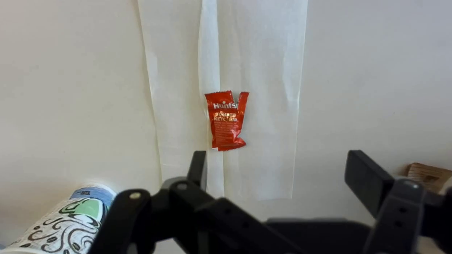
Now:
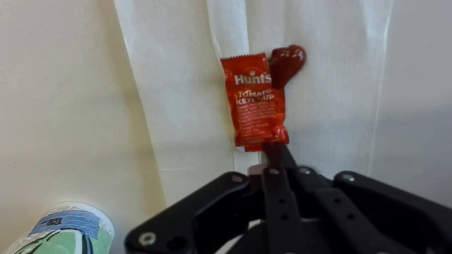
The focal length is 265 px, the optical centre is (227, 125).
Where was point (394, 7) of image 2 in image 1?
[302, 87]
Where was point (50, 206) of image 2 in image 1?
[79, 183]
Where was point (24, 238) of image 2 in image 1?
[67, 200]
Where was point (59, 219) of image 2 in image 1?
[88, 191]
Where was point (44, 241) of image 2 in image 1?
[80, 203]
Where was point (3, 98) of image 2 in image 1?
[67, 110]
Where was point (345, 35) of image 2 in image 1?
[275, 98]
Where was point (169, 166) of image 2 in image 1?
[164, 164]
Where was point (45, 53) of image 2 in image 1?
[100, 88]
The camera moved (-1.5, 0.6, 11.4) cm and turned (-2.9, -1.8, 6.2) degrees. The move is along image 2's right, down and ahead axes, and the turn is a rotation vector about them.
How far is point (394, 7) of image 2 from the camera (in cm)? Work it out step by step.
In image 1: (302, 87)
Lens distortion: small
Without the rotation = (302, 87) rotated by (2.9, 1.8, -6.2) degrees = (306, 64)
Parallax in x = 306 - 394 = -88 px
Pixels from centre = 306 - 227 = 79 px
Depth = (focal length × move right - pixels from centre × move ahead) / parallax = (265 × (-1.5) - 79 × 11.4) / (-88) = (-397.5 - 900.6) / (-88) = -1298.1 / (-88) = 14.8 cm
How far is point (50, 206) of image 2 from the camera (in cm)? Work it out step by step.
In image 1: (79, 183)
Lens distortion: small
Without the rotation = (79, 183) rotated by (2.9, 1.8, -6.2) degrees = (97, 183)
Parallax in x = 97 - 50 = 47 px
Pixels from centre = 97 - 227 = -130 px
Depth = (focal length × move right - pixels from centre × move ahead) / parallax = (265 × (-1.5) - (-130) × 11.4) / 47 = (-397.5 - (-1482)) / 47 = 1084.5 / 47 = 23.1 cm
